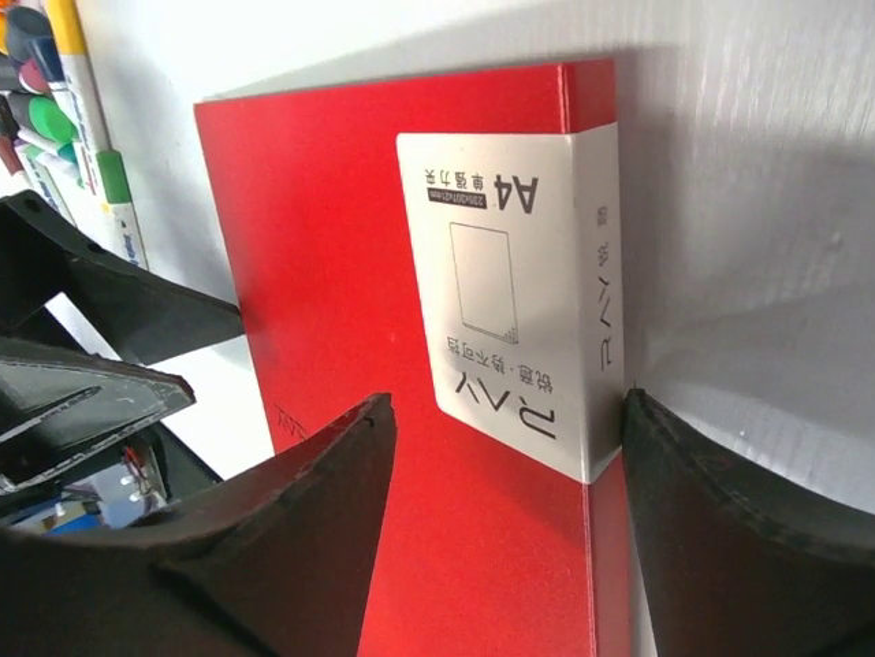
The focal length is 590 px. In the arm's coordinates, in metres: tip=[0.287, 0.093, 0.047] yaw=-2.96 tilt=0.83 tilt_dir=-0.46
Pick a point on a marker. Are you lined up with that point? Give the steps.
Marker: pixel (116, 192)
Where the gripper would land if lowered straight down: (517, 397)
Error right in the image: about -0.339 m
Error up in the image: about 0.009 m
Image right, in the arm's axes = (cos(yaw), sin(yaw)) = (cos(-2.96), sin(-2.96)) = (-0.984, -0.181)
Image up, in the arm's axes = (-sin(yaw), cos(yaw)) = (0.181, -0.984)
Move = error right * image right + error up * image up = -0.339 * (-0.984, -0.181) + 0.009 * (0.181, -0.984) = (0.335, 0.053) m
Target = tip + move = (0.287, 0.093) + (0.335, 0.053) = (0.622, 0.146) m
Length of the move = sqrt(0.335^2 + 0.053^2) = 0.339 m
Lined up (within 0.02 m)? 0.339 >= 0.02, so no
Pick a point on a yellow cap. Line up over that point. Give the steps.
Yellow cap: pixel (69, 37)
Where the gripper would land if lowered straight down: (517, 397)
Error right in the image: about -0.341 m
Error up in the image: about 0.095 m
Image right, in the arm's axes = (cos(yaw), sin(yaw)) = (cos(-2.96), sin(-2.96)) = (-0.984, -0.181)
Image up, in the arm's axes = (-sin(yaw), cos(yaw)) = (0.181, -0.984)
Move = error right * image right + error up * image up = -0.341 * (-0.984, -0.181) + 0.095 * (0.181, -0.984) = (0.353, -0.032) m
Target = tip + move = (0.287, 0.093) + (0.353, -0.032) = (0.640, 0.061) m
Length of the move = sqrt(0.353^2 + (-0.032)^2) = 0.354 m
Already lined up (within 0.02 m)? 0.354 >= 0.02, so no
